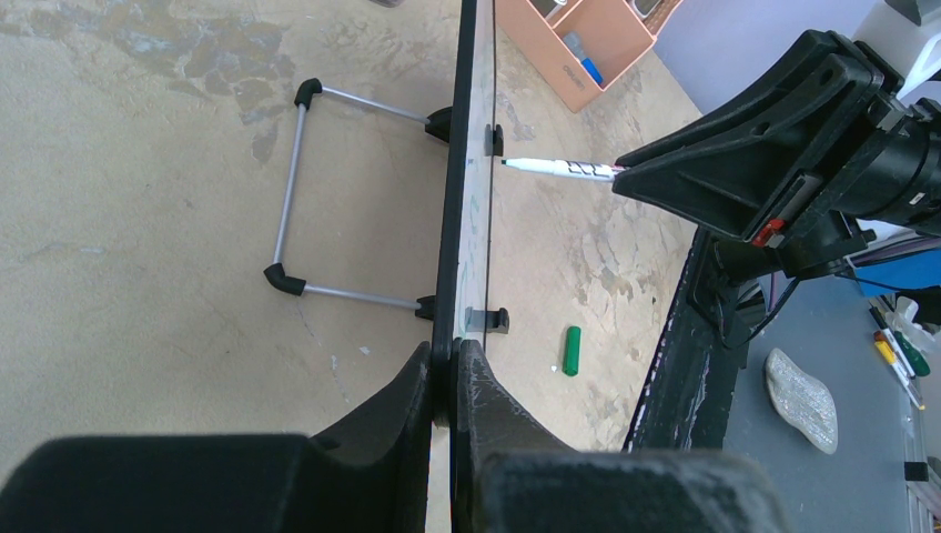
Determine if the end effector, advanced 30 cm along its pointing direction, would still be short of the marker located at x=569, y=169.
no
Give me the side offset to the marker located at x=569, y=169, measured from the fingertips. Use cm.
right 6.3 cm
